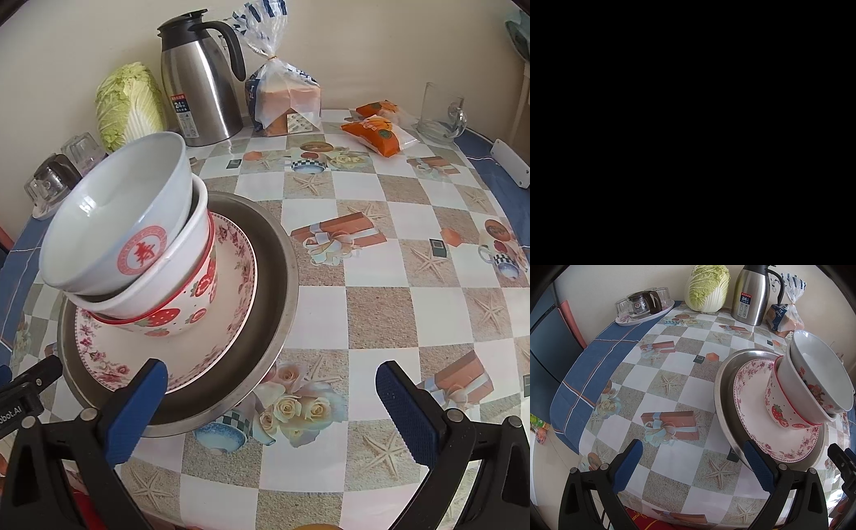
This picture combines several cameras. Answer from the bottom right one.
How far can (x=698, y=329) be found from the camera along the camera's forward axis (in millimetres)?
318

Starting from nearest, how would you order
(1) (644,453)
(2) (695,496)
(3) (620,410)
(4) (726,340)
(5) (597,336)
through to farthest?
(2) (695,496) < (1) (644,453) < (3) (620,410) < (4) (726,340) < (5) (597,336)

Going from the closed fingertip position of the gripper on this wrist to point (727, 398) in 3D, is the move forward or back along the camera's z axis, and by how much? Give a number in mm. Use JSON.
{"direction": "forward", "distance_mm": 25}

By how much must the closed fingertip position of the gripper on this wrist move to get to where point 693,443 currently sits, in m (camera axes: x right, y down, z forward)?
(0.002, 0.025, 0.057)

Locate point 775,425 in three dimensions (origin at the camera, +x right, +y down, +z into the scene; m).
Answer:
(0.127, 0.031, 0.159)

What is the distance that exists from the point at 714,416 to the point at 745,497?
5.85 inches

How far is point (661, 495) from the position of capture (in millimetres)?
150

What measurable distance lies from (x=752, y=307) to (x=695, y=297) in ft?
0.640

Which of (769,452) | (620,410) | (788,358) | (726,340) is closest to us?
(788,358)

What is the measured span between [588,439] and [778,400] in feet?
1.097

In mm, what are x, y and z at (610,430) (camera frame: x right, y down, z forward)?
(-156, 47, 197)

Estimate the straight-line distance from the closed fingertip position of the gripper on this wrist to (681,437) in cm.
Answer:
6.6

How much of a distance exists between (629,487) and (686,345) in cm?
32.5

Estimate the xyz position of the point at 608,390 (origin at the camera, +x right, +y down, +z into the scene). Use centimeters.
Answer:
(-19.0, -3.4, 23.6)

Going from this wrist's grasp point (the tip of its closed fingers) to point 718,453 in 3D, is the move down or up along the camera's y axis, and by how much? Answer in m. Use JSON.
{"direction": "down", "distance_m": 0.039}

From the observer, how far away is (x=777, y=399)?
0.126m

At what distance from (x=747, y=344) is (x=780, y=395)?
0.240m

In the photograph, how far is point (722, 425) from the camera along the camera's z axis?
135 mm

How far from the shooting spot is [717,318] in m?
0.355

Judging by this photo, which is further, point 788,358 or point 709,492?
point 709,492

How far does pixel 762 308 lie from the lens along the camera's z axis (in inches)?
11.18

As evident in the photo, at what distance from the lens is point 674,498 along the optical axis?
14.9 cm

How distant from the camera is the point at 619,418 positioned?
8.15 inches

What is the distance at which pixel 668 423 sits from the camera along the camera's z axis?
0.663ft

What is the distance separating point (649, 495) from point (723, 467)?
0.408 feet

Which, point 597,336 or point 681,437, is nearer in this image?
point 681,437

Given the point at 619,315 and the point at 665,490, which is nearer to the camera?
the point at 665,490
